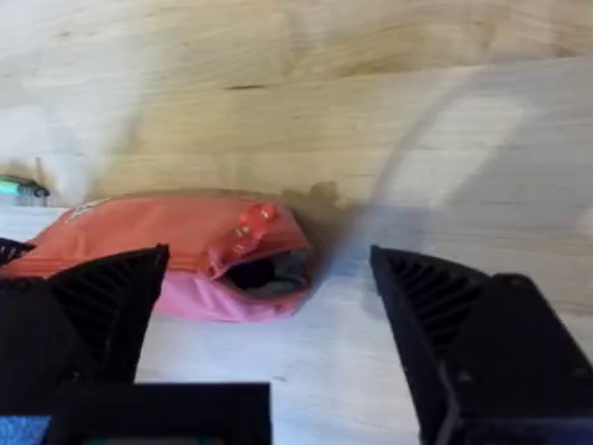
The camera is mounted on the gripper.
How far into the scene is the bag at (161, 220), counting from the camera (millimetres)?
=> It's roughly 285 mm from the lens.
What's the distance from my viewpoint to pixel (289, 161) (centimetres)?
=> Roughly 30.7 cm.
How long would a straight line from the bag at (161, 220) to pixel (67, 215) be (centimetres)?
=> roughly 9.6 cm
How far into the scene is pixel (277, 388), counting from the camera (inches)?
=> Estimated at 13.3 in.
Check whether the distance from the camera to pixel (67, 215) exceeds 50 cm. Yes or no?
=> no
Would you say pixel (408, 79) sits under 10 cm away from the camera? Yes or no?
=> no
